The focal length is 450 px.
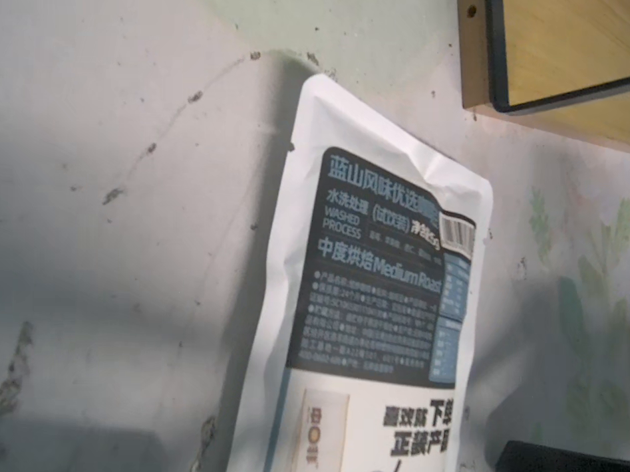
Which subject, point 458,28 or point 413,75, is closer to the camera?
point 413,75

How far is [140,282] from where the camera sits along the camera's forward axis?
0.093 m

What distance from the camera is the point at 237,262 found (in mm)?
110

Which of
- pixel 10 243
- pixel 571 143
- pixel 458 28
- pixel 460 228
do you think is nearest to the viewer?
pixel 10 243

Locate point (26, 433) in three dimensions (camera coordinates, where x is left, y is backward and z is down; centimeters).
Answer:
(5.4, -7.9, 3.4)

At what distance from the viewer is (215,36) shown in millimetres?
107

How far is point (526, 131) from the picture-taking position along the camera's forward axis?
0.741 feet

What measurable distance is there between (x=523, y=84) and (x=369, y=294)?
128mm

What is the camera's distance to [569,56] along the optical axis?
236 mm

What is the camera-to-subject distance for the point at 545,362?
0.775 feet

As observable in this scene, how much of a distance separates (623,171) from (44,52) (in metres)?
0.363

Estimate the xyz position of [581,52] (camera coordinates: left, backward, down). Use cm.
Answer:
(-13.8, -24.7, -9.1)

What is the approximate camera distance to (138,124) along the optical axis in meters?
0.094

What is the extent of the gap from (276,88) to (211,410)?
0.079m

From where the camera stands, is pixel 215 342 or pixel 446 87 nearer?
pixel 215 342

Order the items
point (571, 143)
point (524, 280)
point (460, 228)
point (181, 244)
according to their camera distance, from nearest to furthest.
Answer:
point (181, 244) < point (460, 228) < point (524, 280) < point (571, 143)

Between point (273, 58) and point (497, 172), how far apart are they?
127mm

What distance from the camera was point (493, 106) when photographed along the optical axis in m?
0.178

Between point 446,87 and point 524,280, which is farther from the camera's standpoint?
point 524,280

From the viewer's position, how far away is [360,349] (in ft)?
0.408

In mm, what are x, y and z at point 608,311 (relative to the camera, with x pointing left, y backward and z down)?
(-185, -304, 45)

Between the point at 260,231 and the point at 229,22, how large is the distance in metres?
0.050

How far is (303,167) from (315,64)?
0.110 feet
